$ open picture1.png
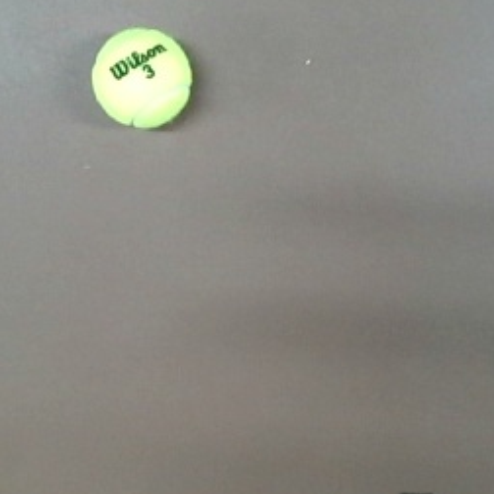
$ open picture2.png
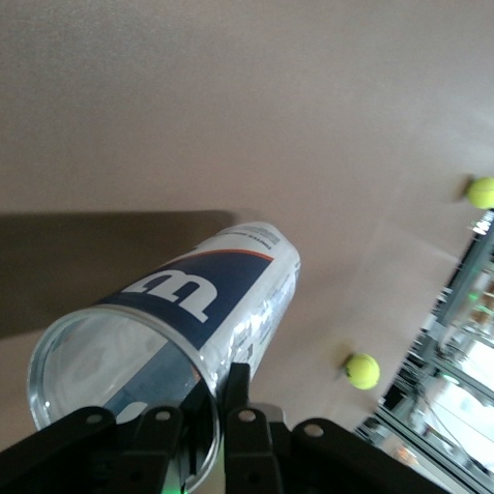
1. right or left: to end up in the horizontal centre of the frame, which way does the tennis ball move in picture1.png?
right
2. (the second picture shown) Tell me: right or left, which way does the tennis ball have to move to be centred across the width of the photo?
left
